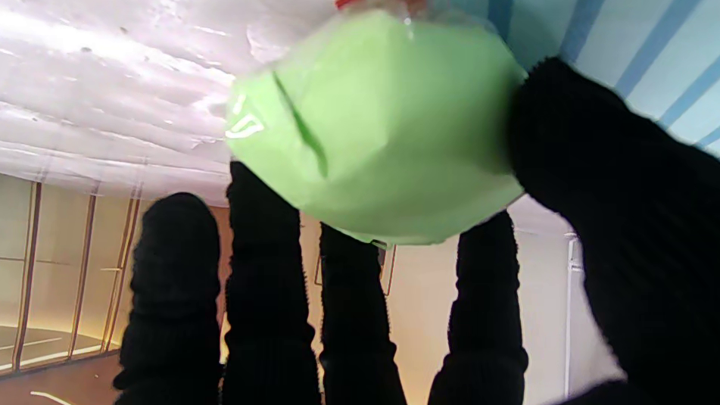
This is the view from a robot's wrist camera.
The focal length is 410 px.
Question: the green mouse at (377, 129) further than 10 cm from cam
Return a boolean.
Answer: False

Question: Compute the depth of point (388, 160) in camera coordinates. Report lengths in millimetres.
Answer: Looks like 80 mm.

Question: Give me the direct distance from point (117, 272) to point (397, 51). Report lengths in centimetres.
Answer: Approximately 68.0 cm.

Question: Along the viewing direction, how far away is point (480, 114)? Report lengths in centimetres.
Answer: Point (480, 114) sits about 8.0 cm away.

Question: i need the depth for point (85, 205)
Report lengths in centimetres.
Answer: Point (85, 205) sits about 63.7 cm away.

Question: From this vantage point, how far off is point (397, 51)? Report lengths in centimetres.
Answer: Depth: 7.6 cm.

